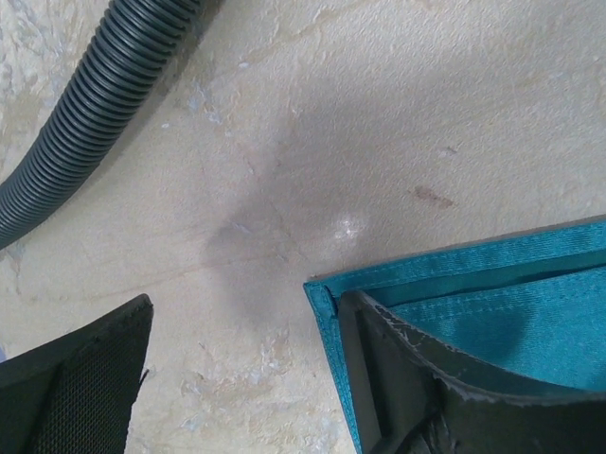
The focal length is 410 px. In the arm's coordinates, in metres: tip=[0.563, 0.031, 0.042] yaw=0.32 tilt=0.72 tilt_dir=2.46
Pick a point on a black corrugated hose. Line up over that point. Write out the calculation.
Black corrugated hose: pixel (142, 28)
Going straight down, the gripper lands at: (274, 281)
Gap right in the picture ≈ -0.036 m
Gap up in the picture ≈ 0.092 m
Picture right, in the arm's axes = (cos(yaw), sin(yaw)) = (cos(0.32), sin(0.32)) = (0.949, 0.315)
Picture up, in the arm's axes = (-sin(yaw), cos(yaw)) = (-0.315, 0.949)
Move = gap right × picture right + gap up × picture up = -0.036 × (0.949, 0.315) + 0.092 × (-0.315, 0.949) = (-0.063, 0.076) m
New position = tip + move = (0.563, 0.031) + (-0.063, 0.076) = (0.500, 0.107) m
Length of the move = √((-0.063)² + 0.076²) = 0.099 m
Lined up to begin with (within 0.02 m)? 0.099 ≥ 0.02, so no
